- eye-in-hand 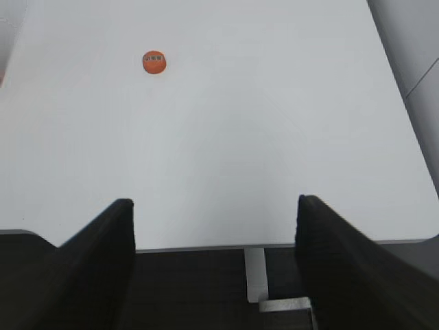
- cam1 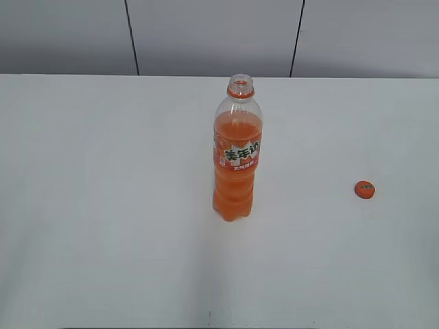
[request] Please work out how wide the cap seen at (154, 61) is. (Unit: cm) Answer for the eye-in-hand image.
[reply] 3.1
